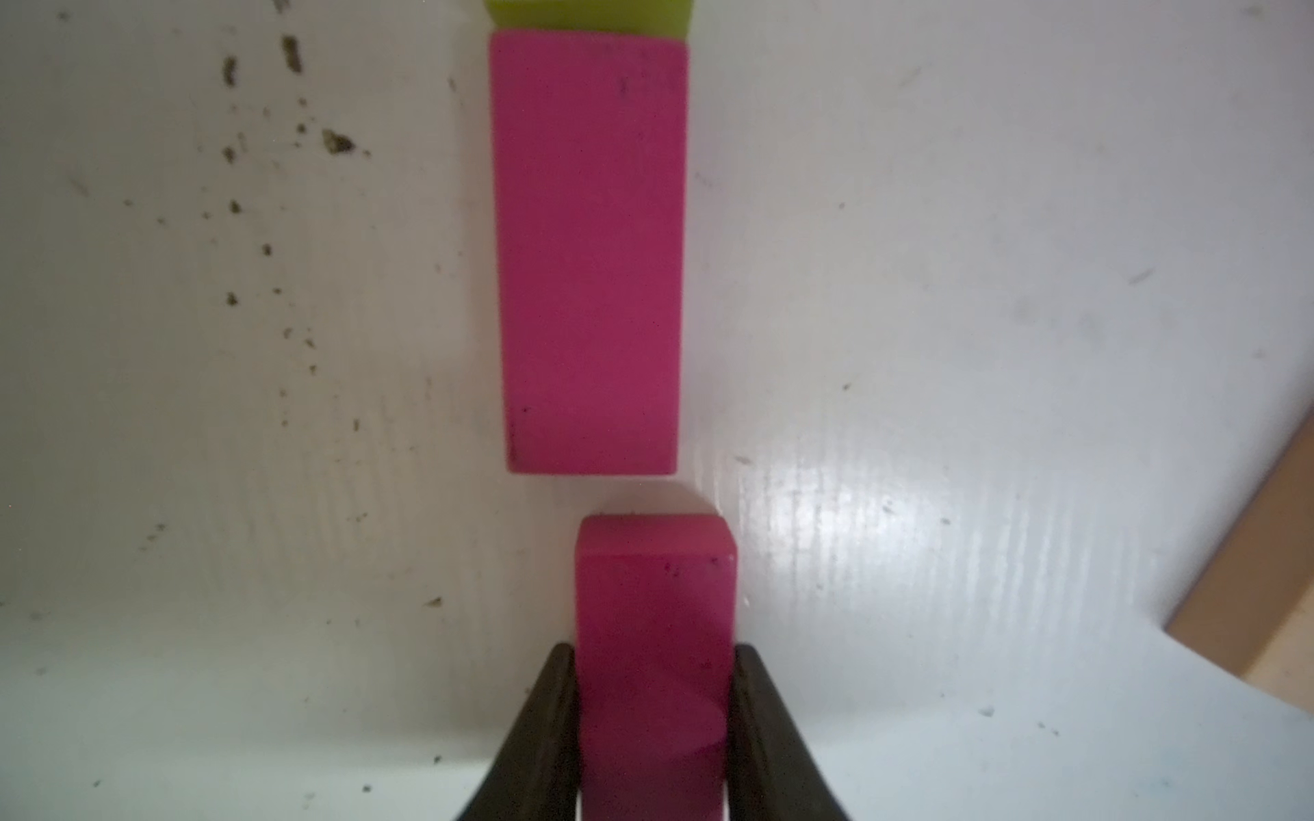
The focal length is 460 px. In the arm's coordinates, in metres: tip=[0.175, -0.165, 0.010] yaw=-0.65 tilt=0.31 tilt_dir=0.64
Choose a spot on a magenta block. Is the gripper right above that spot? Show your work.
Magenta block: pixel (655, 590)
Spot straight below the gripper: (656, 667)
Error right in the image ≈ -0.001 m
Error up in the image ≈ 0.024 m
Image right, in the arm's axes = (cos(yaw), sin(yaw)) = (cos(-0.65), sin(-0.65)) = (0.796, -0.605)
Image up, in the arm's axes = (-sin(yaw), cos(yaw)) = (0.605, 0.796)
Move = error right · image right + error up · image up = -0.001 · (0.796, -0.605) + 0.024 · (0.605, 0.796) = (0.014, 0.020) m
New position = tip + move = (0.175, -0.165) + (0.014, 0.020) = (0.189, -0.145) m
Length of the move = √(0.014² + 0.020²) = 0.024 m
Lined up (within 0.02 m)? 0.024 ≥ 0.02, so no
